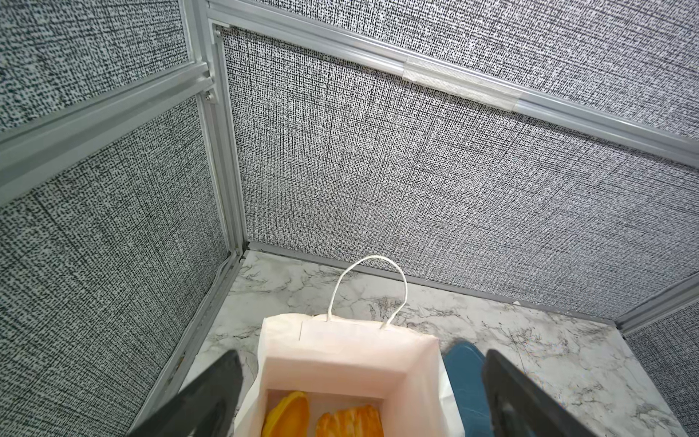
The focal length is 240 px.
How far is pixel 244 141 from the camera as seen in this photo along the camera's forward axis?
0.504 metres

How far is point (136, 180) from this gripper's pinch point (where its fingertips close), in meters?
0.390

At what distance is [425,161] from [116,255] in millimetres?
518

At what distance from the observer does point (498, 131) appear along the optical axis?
0.453 m

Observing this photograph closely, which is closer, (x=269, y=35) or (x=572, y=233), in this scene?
(x=269, y=35)

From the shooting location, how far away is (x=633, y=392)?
594mm

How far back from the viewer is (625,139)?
400 mm

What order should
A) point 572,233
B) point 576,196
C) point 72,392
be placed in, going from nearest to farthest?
point 72,392, point 576,196, point 572,233

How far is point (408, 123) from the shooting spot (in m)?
0.458

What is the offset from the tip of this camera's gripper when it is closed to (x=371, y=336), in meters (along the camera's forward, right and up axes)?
(0.205, 0.020, -0.082)

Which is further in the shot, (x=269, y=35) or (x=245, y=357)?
(x=245, y=357)

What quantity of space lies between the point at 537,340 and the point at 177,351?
2.769 ft

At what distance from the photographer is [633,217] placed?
0.540m

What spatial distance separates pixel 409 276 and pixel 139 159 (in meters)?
0.603

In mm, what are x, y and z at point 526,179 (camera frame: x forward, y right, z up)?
(507, 356, 82)

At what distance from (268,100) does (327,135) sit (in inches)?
4.79

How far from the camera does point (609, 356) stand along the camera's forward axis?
649 millimetres

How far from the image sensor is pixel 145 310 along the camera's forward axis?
1.288ft

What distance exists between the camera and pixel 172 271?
17.39 inches

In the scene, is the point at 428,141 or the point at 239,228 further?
the point at 239,228

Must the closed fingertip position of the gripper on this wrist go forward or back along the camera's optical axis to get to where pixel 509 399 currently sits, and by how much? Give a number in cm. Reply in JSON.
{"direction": "back", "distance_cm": 1.9}

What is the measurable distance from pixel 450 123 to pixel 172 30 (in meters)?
0.448

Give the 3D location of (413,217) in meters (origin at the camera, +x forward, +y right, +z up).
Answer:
(0.584, 0.141, 0.008)

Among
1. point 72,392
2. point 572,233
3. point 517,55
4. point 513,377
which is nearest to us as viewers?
point 513,377

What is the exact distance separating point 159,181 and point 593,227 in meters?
0.875

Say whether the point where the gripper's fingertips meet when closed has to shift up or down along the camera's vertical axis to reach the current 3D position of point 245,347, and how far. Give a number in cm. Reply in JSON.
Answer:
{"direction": "down", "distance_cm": 18.1}

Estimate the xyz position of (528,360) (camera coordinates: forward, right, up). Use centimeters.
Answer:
(59.0, 42.0, -31.6)
